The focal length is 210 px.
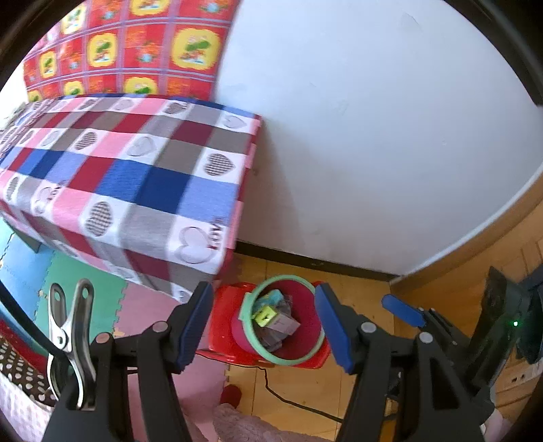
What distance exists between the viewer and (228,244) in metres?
0.271

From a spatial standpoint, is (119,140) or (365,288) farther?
(365,288)

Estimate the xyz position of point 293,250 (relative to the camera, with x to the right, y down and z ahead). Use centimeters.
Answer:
(15.1, 9.1, 107.4)

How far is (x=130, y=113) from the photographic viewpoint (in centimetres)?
35.3

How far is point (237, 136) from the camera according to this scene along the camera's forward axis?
0.399 m

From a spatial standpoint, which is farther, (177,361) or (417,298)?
(417,298)

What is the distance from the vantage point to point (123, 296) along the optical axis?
0.813 m

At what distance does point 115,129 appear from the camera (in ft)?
1.042

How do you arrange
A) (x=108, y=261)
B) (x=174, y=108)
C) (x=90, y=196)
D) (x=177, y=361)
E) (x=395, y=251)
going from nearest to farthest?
(x=177, y=361) < (x=90, y=196) < (x=108, y=261) < (x=174, y=108) < (x=395, y=251)

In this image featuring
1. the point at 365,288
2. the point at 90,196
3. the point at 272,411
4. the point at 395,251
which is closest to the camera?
the point at 90,196

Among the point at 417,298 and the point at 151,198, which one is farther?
the point at 417,298

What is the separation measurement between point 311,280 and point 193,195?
1.036 meters

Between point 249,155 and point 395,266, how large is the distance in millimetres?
1254

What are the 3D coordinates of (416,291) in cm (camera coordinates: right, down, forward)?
(105.1, 40.6, 111.3)

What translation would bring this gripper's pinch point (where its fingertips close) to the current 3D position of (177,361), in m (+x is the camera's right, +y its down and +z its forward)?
(-0.034, 0.016, -0.065)

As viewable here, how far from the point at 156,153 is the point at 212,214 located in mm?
165

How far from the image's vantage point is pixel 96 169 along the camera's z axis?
0.260 m

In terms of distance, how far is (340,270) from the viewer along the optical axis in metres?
1.242

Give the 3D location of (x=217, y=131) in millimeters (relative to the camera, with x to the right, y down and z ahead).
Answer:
(-97, -210, 391)

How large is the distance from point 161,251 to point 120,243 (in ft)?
0.215

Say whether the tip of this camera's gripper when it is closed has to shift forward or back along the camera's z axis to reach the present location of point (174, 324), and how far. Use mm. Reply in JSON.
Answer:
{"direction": "back", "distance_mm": 49}

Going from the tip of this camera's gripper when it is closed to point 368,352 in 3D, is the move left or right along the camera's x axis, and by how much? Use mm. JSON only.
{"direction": "right", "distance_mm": 39}

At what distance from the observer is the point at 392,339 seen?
67 mm

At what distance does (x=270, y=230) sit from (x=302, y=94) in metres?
0.617

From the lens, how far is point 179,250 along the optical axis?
0.822ft

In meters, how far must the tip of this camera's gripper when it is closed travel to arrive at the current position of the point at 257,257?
1.028

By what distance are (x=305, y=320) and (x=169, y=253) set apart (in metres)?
0.532
